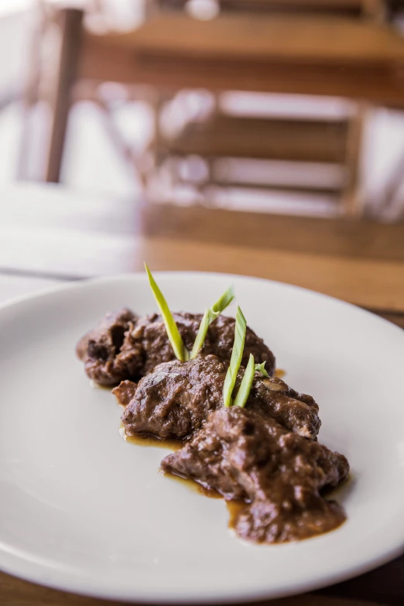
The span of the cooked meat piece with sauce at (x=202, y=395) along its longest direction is 0.090m.
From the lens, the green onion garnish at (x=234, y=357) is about 0.456m away.
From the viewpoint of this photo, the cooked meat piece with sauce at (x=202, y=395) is 0.463m away.
